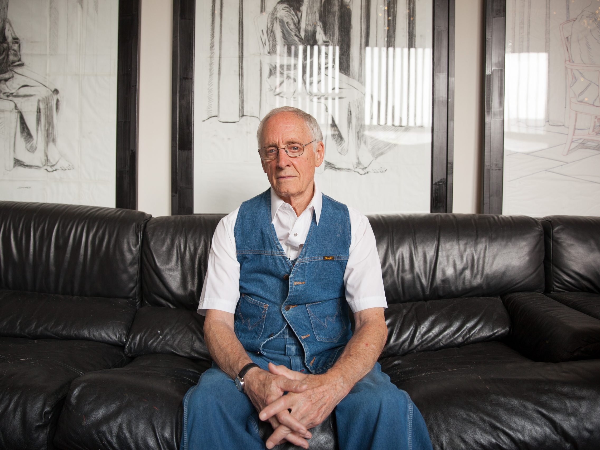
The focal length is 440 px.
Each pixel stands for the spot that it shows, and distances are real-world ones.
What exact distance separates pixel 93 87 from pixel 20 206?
0.78m

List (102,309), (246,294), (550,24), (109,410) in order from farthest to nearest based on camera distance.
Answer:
(550,24) → (102,309) → (246,294) → (109,410)

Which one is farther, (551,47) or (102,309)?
(551,47)

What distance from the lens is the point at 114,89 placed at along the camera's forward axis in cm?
248

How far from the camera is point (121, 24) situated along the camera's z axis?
2457mm

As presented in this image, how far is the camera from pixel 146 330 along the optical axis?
1931mm

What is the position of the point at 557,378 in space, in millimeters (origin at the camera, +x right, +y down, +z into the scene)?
(826, 492, 1395)

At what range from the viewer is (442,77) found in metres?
2.44

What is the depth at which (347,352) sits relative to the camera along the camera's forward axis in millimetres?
1385

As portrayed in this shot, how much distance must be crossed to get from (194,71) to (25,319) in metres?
1.51

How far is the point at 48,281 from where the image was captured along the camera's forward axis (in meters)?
2.11

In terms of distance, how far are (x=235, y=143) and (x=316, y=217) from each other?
1059 mm

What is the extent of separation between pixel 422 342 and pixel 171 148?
1.69 meters

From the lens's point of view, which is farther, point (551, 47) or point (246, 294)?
point (551, 47)

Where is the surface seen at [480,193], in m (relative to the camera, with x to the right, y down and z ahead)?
(1.05, -0.18, 2.53)

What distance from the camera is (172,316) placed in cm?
199

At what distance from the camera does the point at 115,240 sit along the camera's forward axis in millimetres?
2118

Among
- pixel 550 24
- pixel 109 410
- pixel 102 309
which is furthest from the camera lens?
pixel 550 24

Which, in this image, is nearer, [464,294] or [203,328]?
[203,328]

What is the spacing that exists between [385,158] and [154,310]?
4.82 ft

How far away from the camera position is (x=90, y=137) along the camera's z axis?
2503mm

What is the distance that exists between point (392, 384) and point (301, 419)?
1.02 ft

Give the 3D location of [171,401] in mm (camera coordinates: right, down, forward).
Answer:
(-400, 550, 1363)
